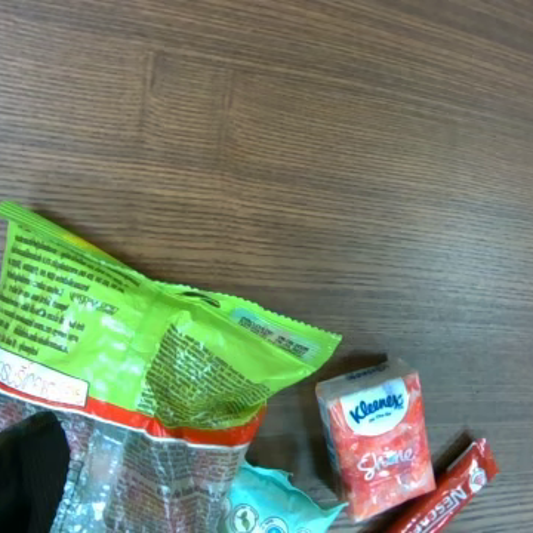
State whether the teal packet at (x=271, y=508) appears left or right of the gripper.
left
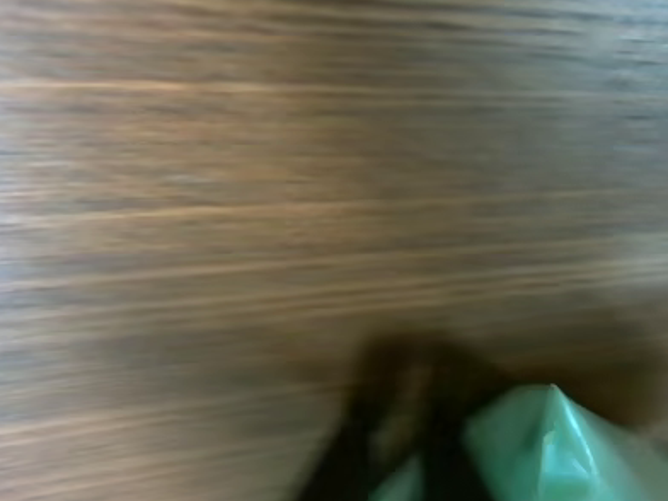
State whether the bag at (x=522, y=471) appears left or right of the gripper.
right
